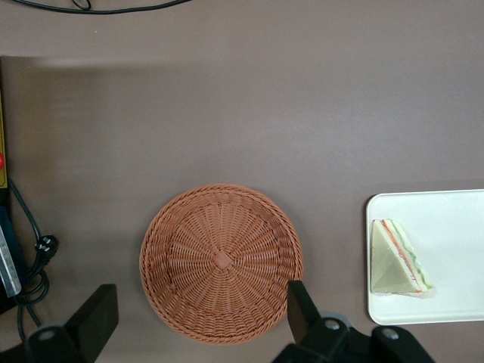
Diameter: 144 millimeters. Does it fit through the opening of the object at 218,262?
Yes.
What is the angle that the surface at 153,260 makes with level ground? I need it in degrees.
57
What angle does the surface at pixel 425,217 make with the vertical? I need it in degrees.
89
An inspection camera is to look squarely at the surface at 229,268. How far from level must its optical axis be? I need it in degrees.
89
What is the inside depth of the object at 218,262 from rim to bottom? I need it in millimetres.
44
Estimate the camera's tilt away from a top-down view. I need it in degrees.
1
